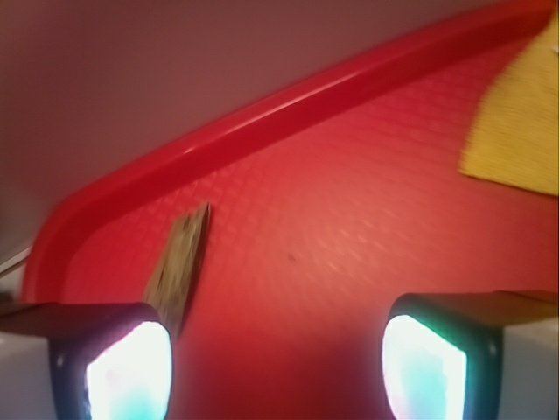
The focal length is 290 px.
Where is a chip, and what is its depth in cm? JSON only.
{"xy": [183, 262], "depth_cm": 16.1}
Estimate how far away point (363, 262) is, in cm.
14.7
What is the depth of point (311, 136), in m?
0.171
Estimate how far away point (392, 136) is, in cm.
16.1
